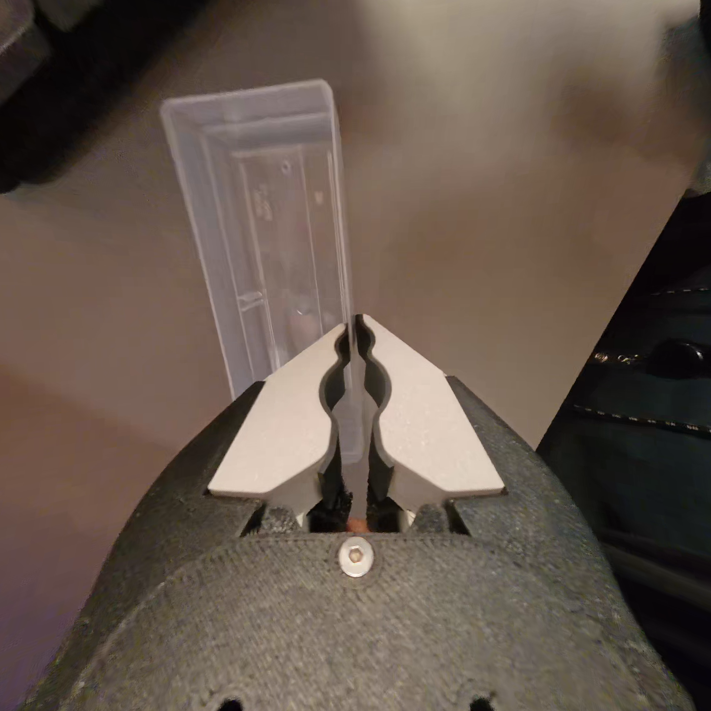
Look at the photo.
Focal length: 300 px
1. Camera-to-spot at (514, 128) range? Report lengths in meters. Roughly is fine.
0.21 metres
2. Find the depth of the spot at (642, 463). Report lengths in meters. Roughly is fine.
0.24 metres
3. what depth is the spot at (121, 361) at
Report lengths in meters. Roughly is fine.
0.16 metres
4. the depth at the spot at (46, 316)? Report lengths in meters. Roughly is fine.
0.15 metres
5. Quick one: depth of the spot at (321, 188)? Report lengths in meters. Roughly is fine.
0.17 metres
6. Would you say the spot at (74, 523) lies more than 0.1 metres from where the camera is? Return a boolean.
True
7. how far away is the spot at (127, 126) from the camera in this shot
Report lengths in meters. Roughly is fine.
0.16 metres
